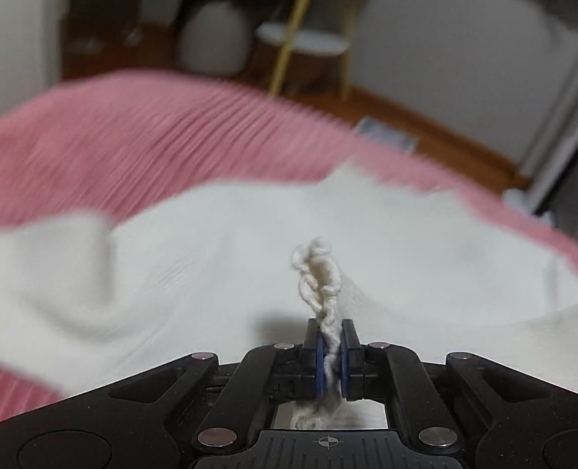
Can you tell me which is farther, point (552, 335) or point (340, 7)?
point (340, 7)

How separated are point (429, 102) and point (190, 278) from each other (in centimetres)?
166.7

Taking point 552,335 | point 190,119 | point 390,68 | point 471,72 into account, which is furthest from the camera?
point 390,68

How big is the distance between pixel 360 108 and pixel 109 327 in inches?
66.23

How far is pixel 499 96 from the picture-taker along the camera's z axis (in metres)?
1.417

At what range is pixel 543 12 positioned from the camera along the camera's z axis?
3.605 feet

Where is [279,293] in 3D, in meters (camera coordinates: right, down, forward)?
(-0.007, 0.041, 0.257)

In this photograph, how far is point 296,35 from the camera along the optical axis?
142.6 cm

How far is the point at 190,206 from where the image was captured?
288 mm

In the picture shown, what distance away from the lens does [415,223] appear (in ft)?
1.069

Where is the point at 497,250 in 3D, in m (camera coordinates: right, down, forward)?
(0.204, 0.015, 0.327)

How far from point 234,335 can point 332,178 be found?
6.87 inches

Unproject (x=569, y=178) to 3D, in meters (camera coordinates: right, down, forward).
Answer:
(1.212, -0.252, 1.287)

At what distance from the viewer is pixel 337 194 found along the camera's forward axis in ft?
1.072

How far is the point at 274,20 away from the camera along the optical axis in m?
1.492

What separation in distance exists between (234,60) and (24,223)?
1.547 meters

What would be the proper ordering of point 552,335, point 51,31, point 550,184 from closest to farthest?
point 552,335 → point 51,31 → point 550,184

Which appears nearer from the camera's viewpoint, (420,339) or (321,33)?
(420,339)

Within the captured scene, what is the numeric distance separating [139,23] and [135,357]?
2.508 metres

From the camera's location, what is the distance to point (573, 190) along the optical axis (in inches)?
48.44

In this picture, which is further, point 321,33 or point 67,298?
point 321,33

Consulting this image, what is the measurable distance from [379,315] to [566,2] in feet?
5.503

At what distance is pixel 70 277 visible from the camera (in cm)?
20.9
